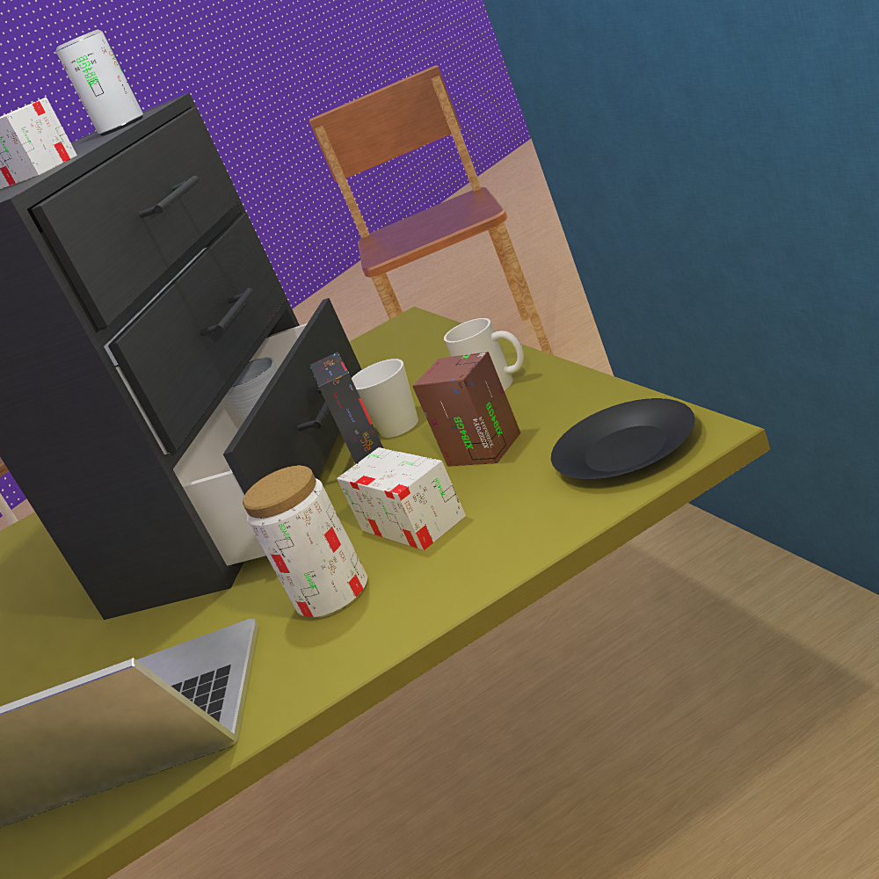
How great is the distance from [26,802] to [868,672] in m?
1.23

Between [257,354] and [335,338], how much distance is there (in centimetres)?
15.2

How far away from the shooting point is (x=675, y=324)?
1.94 m

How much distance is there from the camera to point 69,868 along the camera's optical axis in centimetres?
97.3

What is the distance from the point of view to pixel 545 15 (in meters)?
1.80

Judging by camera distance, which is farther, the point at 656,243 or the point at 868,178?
the point at 656,243

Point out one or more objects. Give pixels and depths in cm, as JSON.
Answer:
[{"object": "cup", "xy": [387, 397], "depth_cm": 150.1}, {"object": "jar", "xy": [305, 541], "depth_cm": 113.7}]

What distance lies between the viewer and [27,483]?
129.1 centimetres

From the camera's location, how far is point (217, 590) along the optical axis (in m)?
1.33

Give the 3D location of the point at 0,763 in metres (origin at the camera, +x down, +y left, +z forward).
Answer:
(0.290, 0.393, 0.969)

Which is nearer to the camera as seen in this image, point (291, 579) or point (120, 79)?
point (291, 579)

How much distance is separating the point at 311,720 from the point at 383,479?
1.012 feet

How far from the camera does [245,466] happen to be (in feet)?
4.20

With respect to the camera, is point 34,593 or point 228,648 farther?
point 34,593

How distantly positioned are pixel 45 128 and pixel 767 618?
1366 millimetres

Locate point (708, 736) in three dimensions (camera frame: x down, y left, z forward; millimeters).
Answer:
(461, -419, 1682)

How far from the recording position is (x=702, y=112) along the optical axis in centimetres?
156.8

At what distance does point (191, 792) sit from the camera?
1.00 metres
